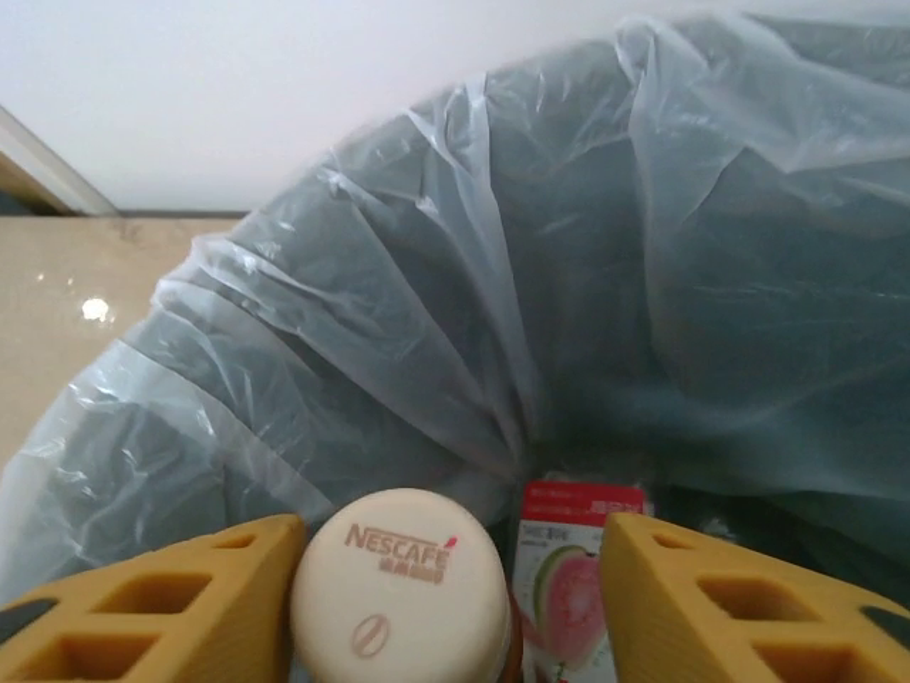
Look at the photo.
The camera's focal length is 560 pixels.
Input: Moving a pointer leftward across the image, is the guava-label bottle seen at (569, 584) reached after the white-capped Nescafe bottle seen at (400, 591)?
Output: no
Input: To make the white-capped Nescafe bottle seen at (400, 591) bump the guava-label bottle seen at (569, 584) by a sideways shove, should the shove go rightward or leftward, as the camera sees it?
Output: rightward
